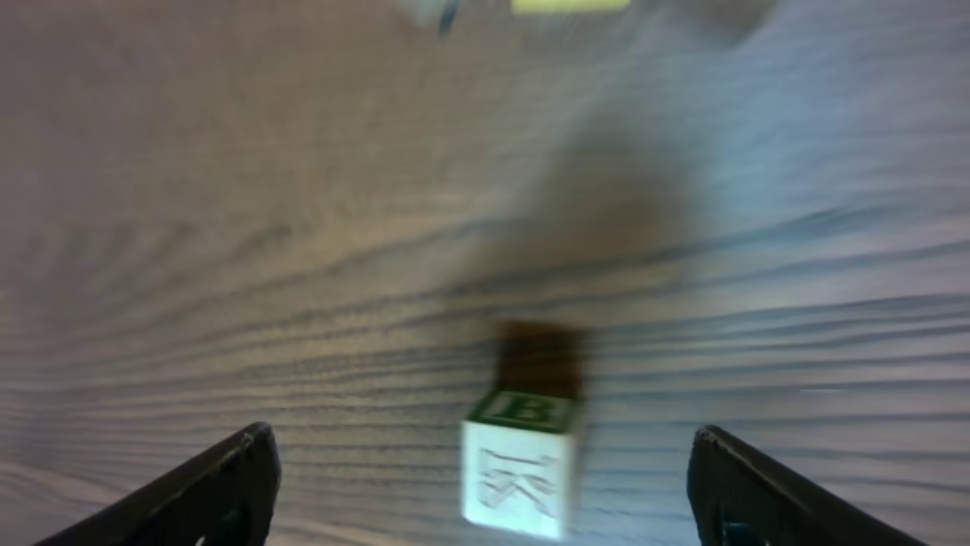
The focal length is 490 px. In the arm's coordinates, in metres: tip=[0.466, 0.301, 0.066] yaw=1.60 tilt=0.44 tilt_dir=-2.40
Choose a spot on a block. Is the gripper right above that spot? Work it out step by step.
Block: pixel (523, 425)
Spot straight below the gripper: (543, 358)
Offset right in the image ≈ 0.000 m
Offset up in the image ≈ -0.011 m
Image right, in the arm's axes = (cos(yaw), sin(yaw)) = (cos(1.60), sin(1.60)) = (-0.029, 1.000)
Image up, in the arm's axes = (-sin(yaw), cos(yaw)) = (-1.000, -0.029)
Move = offset right · image right + offset up · image up = 0.000 · (-0.029, 1.000) + (-0.011) · (-1.000, -0.029) = (0.011, 0.000) m
Target = tip + move = (0.466, 0.301) + (0.011, 0.000) = (0.477, 0.301) m
Distance to move = √(0.011² + 0.000²) = 0.011 m
Lined up (within 0.02 m)? 0.011 < 0.02, so yes
